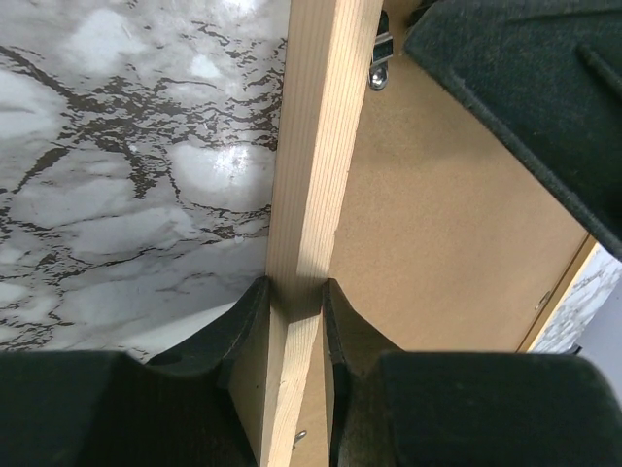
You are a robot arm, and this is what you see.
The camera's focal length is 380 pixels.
Query: Who's closer to the camera, the spot at [156, 19] or the spot at [275, 296]?
(A) the spot at [275, 296]
(B) the spot at [156, 19]
Result: B
Query: Who's closer to the camera, the spot at [303, 100] or the spot at [583, 102]?
(A) the spot at [583, 102]
(B) the spot at [303, 100]
Result: A
Query: Who's closer to the camera, the spot at [329, 307] or the spot at [529, 303]?
(A) the spot at [529, 303]
(B) the spot at [329, 307]
Result: B
Query: How far into the scene is the spot at [70, 166], counting from the camera?
(A) 9.2 cm
(B) 13.9 cm
(C) 20.9 cm
(D) 6.1 cm
Result: A
Query: Length of the straight line joining the spot at [529, 303] and the spot at [275, 296]?
(A) 16.7 cm
(B) 29.8 cm
(C) 95.2 cm
(D) 53.3 cm
Result: B
Query: Between the spot at [70, 166] and the spot at [303, 100], what's the distance?
(A) 4.1 cm
(B) 2.7 cm
(C) 6.3 cm
(D) 1.8 cm
Result: C
Query: Calculate the distance from the spot at [156, 19] to the spot at [583, 102].
(A) 9.6 cm
(B) 17.7 cm
Result: A
